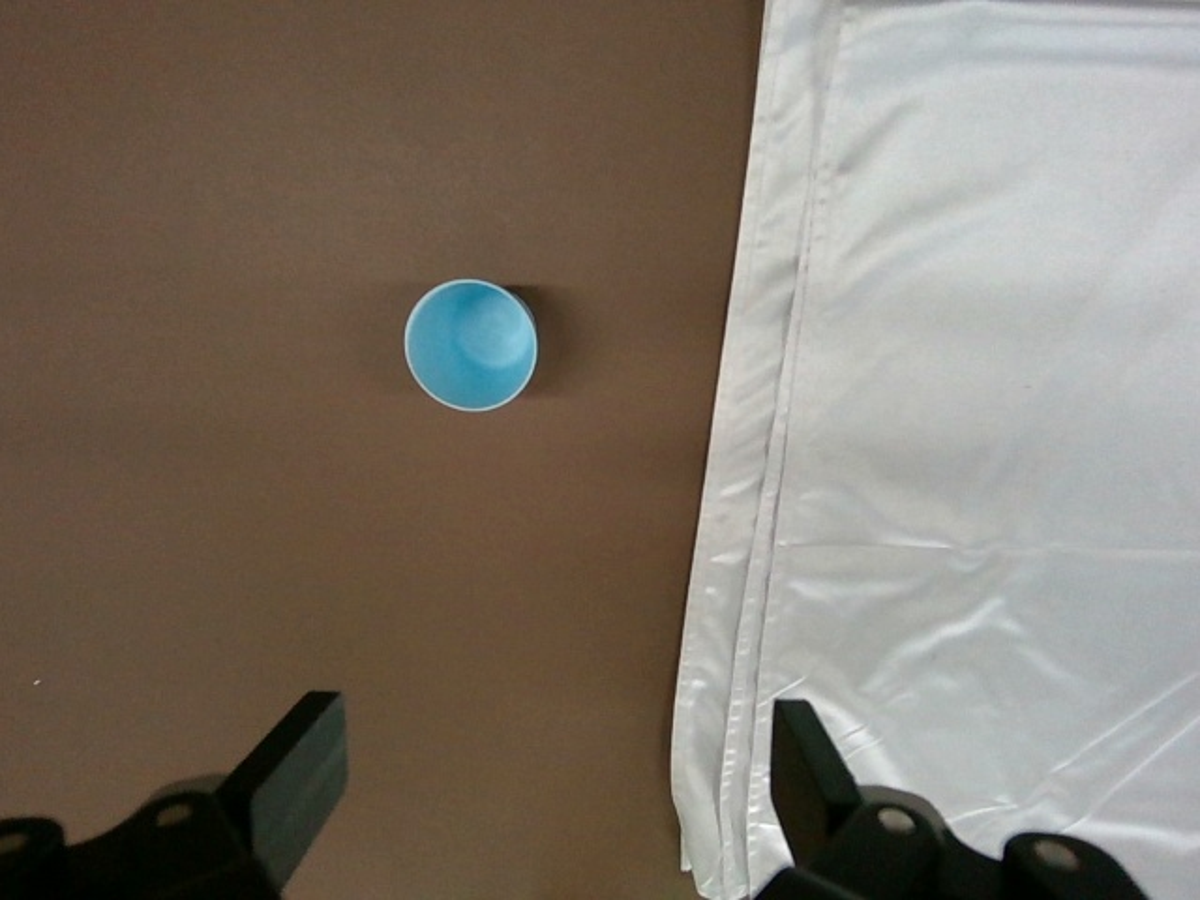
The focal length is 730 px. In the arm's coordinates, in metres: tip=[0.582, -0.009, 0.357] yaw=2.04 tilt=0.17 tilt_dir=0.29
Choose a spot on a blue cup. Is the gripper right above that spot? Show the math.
Blue cup: at (469, 336)
Going straight down, the gripper lands at: (606, 418)
Gap right in the picture ≈ -0.092 m
Gap up in the picture ≈ 0.059 m
Picture right, in the arm's axes = (cos(yaw), sin(yaw)) = (cos(2.04), sin(2.04)) = (-0.452, 0.892)
Picture up, in the arm's axes = (-sin(yaw), cos(yaw)) = (-0.892, -0.452)
Move = gap right × picture right + gap up × picture up = -0.092 × (-0.452, 0.892) + 0.059 × (-0.892, -0.452) = (-0.011, -0.109) m
Goal = tip + move = (0.582, -0.009) + (-0.011, -0.109) = (0.571, -0.118) m
Length of the move = √((-0.011)² + (-0.109)²) = 0.110 m
Lined up (within 0.02 m)? 0.110 ≥ 0.02, so no
